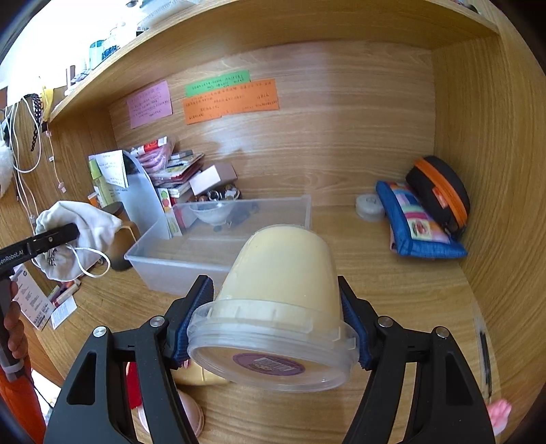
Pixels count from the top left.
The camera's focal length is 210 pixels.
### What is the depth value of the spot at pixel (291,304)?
6.8 cm.

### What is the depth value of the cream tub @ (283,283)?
7.5 cm.

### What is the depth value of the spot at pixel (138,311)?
25.7 cm.

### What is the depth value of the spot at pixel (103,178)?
35.1 cm.

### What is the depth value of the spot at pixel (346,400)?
13.8 cm.

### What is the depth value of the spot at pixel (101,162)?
32.2 cm.

